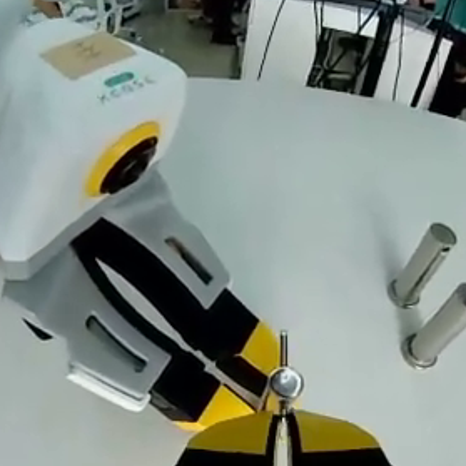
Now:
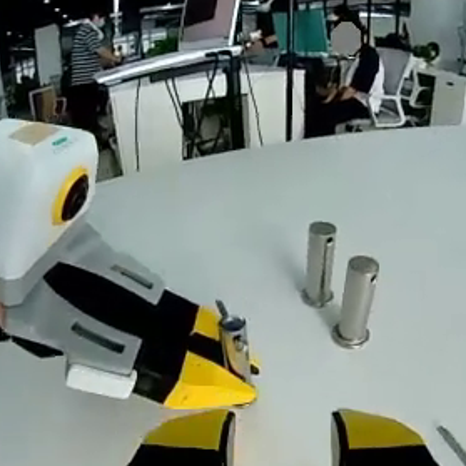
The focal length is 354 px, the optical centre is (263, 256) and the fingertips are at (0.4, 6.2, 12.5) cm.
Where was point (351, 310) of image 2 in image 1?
[434, 333]
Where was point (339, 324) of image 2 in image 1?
[414, 338]
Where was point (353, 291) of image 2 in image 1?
[447, 317]
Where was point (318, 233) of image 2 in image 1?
[437, 237]
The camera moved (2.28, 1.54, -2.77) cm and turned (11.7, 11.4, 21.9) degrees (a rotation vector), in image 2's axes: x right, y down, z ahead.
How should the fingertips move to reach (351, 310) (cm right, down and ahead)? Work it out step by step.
Same point in image 1: (434, 333)
Lens distortion: too large to triangulate
Estimated depth ≈ 22.1 cm
Right of the camera ≈ 5.7 cm
Down from the camera ≈ 3.5 cm
Offset = (right, down, depth) − fingertips = (5.7, 3.5, 22.1) − (0.4, 6.2, 12.5) = (5.3, -2.7, 9.6) cm
Between the fingers? no
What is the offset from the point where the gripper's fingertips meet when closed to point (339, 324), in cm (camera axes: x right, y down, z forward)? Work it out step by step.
Same point in image 1: (414, 338)
Lens distortion: too large to triangulate
Estimated depth ≈ 23.9 cm
Right of the camera ≈ 5.3 cm
Down from the camera ≈ 4.7 cm
Offset = (right, down, depth) − fingertips = (5.3, 4.7, 23.9) − (0.4, 6.2, 12.5) = (4.9, -1.5, 11.4) cm
Between the fingers? no
